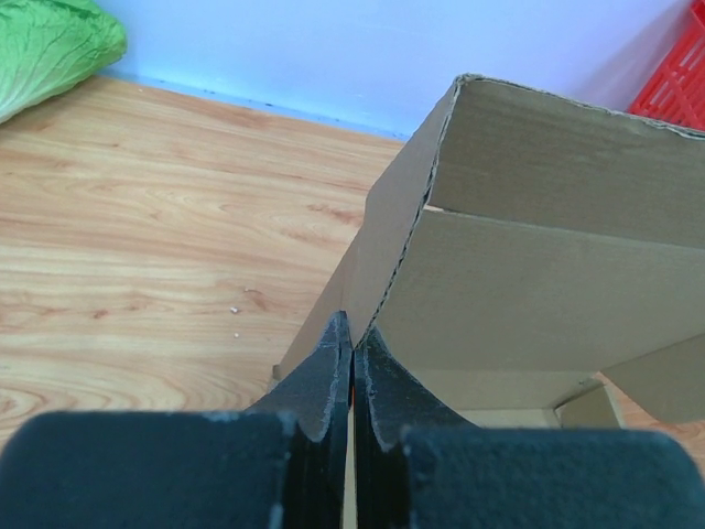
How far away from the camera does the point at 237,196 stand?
44.2 centimetres

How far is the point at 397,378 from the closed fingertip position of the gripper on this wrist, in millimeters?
55

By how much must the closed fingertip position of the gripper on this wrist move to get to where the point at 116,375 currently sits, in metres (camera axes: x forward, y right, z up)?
(0.168, -0.158, -0.055)

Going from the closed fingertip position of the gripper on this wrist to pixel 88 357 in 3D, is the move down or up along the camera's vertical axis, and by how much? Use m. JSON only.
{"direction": "down", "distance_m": 0.044}

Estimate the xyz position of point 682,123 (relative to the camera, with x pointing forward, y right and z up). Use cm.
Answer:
(49.2, 34.5, 14.7)

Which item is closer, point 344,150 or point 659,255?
point 659,255

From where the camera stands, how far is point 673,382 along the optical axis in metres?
0.302

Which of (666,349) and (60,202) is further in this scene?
(60,202)

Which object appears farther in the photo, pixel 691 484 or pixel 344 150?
pixel 344 150

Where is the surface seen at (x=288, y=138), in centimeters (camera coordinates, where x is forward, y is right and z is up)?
(51.0, -6.9, 13.5)

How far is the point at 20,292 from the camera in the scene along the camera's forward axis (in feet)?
1.078

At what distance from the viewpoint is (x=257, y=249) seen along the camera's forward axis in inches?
16.32

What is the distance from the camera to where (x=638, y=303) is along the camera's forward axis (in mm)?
228

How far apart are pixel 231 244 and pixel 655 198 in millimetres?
329

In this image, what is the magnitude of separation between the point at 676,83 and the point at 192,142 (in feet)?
1.690

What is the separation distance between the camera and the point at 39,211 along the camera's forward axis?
1.210 feet

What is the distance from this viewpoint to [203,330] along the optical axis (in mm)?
356

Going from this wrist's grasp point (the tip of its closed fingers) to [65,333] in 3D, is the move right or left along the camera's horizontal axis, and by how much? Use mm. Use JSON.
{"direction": "left", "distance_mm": 195}

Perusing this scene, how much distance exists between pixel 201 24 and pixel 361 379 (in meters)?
0.490

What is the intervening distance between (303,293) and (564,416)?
0.239 meters

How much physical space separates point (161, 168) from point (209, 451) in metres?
0.444

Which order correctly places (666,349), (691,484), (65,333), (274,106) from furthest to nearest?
1. (274,106)
2. (65,333)
3. (666,349)
4. (691,484)

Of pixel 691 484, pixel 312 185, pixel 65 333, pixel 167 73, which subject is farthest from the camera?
pixel 167 73

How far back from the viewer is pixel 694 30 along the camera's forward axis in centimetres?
49.4

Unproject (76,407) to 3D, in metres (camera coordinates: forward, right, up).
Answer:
(0.299, -0.174, -0.090)

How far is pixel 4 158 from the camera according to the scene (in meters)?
0.385

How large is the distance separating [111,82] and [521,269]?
1.505 feet
